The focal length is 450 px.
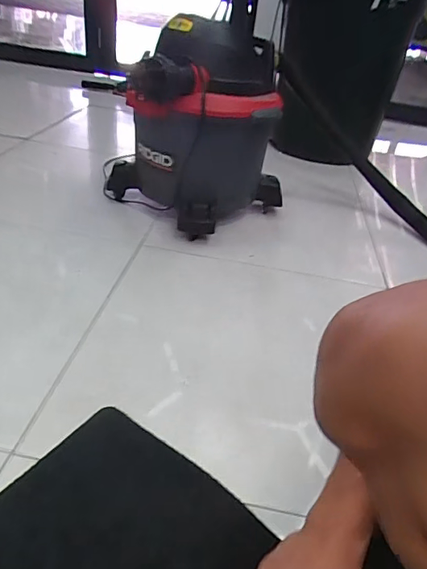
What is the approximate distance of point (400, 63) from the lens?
1.629 metres

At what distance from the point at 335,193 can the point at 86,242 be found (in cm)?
84.7

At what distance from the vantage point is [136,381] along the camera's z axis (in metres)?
0.723

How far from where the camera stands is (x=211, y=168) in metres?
1.161

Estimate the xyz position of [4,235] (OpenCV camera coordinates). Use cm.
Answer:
(-48.8, -11.4, 104.9)

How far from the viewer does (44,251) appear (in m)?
1.007

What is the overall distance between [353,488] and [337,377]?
8.13 inches

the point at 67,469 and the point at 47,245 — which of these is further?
the point at 47,245

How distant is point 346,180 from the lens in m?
1.569

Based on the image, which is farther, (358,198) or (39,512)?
(358,198)

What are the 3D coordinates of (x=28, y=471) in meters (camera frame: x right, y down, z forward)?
(-0.235, 0.238, 0.572)

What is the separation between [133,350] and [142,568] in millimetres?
344

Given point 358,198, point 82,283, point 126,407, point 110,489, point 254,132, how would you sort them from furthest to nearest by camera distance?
point 358,198 → point 254,132 → point 82,283 → point 126,407 → point 110,489

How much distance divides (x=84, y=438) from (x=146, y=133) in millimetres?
735

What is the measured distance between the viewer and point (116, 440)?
0.615 metres

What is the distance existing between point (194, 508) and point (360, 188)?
126.5cm

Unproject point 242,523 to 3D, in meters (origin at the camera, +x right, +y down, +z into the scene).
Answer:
(0.035, 0.294, 0.554)

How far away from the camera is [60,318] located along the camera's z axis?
2.891 feet

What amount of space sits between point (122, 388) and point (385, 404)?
1.746 ft

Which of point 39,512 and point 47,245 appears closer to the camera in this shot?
point 39,512

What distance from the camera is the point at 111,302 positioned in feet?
2.874

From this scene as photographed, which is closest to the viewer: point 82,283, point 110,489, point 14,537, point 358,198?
point 14,537

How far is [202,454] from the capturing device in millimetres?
618
